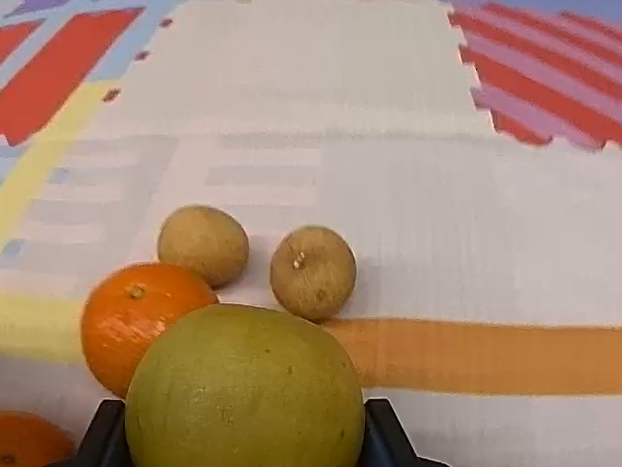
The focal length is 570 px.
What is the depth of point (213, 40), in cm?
32.3
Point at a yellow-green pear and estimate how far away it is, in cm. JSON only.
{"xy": [245, 421], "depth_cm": 9.5}
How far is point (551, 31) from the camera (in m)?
0.301
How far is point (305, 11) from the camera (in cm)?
34.2
